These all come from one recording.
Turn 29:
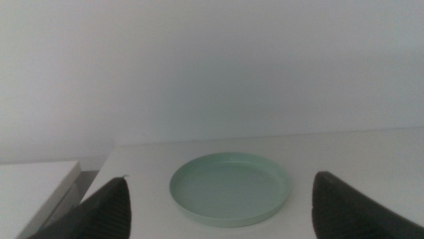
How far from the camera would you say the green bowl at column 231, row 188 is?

473 millimeters

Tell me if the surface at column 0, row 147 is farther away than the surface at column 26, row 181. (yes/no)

yes

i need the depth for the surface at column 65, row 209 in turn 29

516 millimeters

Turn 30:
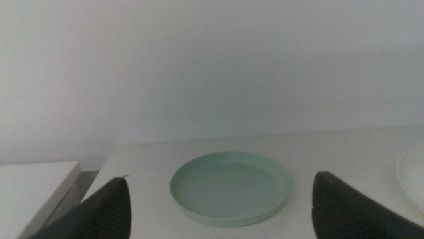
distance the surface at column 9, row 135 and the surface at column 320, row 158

634 millimeters

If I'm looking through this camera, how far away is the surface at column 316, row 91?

623 millimeters

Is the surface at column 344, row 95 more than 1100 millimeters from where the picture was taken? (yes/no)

no

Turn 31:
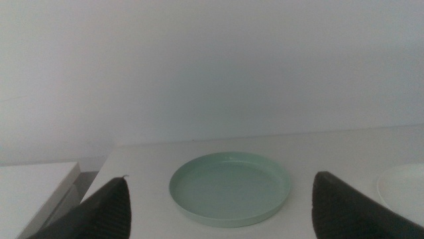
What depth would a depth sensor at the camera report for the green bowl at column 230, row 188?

471 millimeters

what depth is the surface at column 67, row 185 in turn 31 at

538 millimeters

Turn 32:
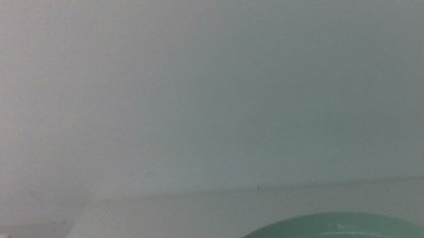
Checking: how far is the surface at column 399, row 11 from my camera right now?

577 millimeters

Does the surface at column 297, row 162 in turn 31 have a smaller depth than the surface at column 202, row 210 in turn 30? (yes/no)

no

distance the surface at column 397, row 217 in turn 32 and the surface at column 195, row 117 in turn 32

213 millimeters

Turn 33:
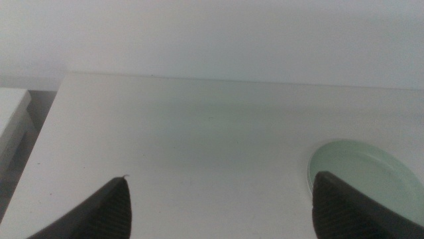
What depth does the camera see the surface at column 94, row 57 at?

596 millimeters

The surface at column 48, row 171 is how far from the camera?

446 millimeters

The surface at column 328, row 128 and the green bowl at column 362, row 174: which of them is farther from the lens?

the surface at column 328, row 128

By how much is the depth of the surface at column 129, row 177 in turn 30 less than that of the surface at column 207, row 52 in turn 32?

81 millimeters

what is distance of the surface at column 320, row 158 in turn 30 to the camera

546 millimeters

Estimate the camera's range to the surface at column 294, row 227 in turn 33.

426 millimeters

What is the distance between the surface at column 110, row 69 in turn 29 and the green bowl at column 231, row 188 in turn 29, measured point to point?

331 millimeters

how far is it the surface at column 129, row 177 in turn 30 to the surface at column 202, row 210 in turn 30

169 millimeters

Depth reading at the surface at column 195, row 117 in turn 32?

632 millimeters

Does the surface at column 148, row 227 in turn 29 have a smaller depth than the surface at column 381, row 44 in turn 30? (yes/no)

yes

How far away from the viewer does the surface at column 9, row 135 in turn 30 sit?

635 millimeters

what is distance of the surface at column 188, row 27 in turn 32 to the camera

602 millimeters

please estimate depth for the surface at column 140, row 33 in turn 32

608 millimeters

